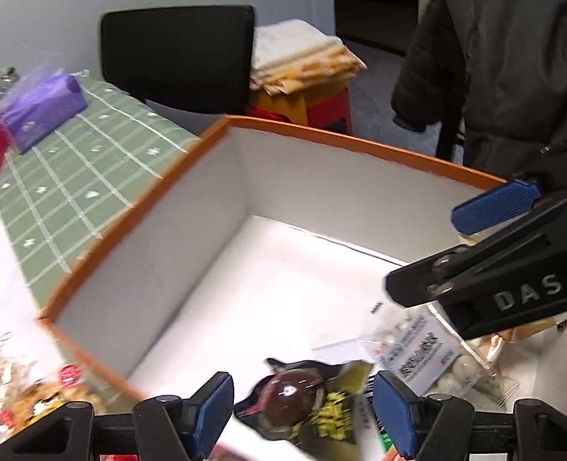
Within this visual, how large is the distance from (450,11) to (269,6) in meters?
0.754

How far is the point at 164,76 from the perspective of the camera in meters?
0.682

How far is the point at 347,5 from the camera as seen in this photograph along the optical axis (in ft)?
9.765

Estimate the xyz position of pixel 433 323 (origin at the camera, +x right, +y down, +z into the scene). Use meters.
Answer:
(0.093, 0.056, 0.238)

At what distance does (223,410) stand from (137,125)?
0.542 meters

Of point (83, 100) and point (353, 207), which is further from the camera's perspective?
point (83, 100)

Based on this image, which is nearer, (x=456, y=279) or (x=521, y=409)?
(x=521, y=409)

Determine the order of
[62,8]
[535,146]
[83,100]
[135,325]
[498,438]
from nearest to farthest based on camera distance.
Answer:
[498,438], [135,325], [535,146], [83,100], [62,8]

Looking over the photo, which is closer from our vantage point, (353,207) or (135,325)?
(135,325)

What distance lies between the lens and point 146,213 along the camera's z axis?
27.6 centimetres

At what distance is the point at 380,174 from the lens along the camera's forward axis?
0.290 meters

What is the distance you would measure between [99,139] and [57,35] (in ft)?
1.538

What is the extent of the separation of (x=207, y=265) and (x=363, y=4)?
3321mm

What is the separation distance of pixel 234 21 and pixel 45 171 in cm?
35.5

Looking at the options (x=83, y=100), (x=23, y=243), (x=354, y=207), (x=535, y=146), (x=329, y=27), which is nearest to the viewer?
(x=354, y=207)

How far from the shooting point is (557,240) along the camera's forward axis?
9.2 cm

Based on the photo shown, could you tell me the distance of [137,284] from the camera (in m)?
0.283

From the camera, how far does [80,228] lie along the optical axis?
0.437 meters

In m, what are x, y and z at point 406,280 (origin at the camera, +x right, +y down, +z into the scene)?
(0.053, 0.021, 0.170)

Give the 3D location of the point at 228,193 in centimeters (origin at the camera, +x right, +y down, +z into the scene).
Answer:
(-4.8, -3.3, 35.8)

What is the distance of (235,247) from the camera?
1.239 feet

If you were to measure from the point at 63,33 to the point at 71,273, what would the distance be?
2.785 feet

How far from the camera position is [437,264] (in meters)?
0.148
